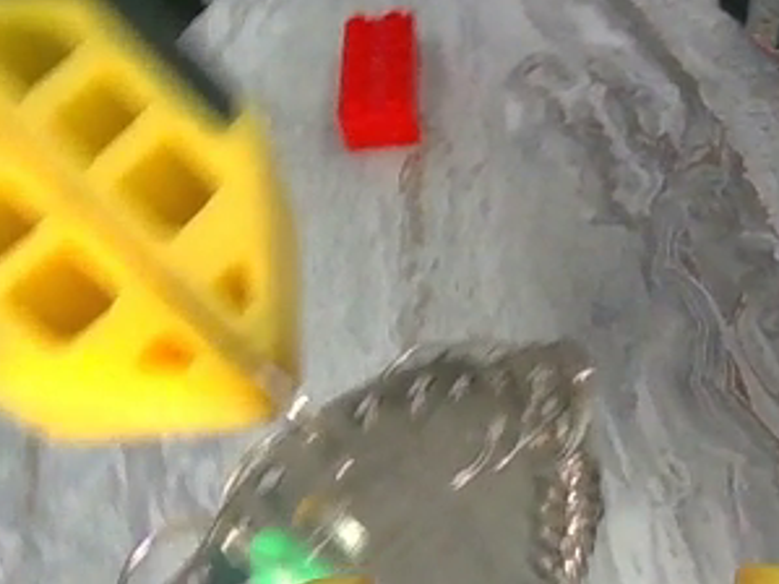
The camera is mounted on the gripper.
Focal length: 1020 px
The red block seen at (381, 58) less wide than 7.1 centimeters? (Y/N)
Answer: Y
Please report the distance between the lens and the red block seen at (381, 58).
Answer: 43.3 centimeters
